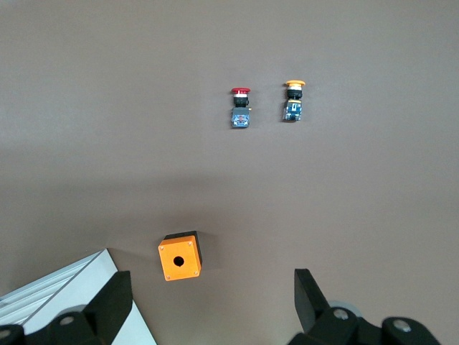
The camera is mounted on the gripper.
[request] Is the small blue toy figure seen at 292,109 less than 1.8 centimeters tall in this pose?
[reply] No
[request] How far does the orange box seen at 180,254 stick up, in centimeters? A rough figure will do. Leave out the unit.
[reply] 6
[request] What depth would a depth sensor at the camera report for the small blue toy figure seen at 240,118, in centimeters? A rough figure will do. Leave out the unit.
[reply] 56
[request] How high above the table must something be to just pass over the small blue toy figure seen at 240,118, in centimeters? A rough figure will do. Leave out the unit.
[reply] 3
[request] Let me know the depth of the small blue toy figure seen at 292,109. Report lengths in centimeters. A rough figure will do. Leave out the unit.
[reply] 55
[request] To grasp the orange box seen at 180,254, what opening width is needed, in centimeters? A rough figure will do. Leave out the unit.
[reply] 8
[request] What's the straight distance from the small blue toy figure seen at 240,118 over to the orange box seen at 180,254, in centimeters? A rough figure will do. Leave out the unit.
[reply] 30
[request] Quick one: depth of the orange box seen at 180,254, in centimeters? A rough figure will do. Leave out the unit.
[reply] 56
